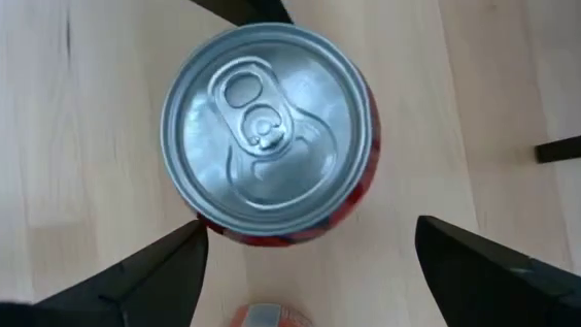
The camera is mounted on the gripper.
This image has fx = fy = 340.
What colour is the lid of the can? The lid is silver.
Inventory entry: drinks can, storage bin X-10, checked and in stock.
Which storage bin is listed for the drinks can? Bin X-10
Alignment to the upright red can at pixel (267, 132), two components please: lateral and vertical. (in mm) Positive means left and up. 13, 37
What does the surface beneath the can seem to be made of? Light wood
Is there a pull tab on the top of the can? Yes, the can has a pull tab on top.
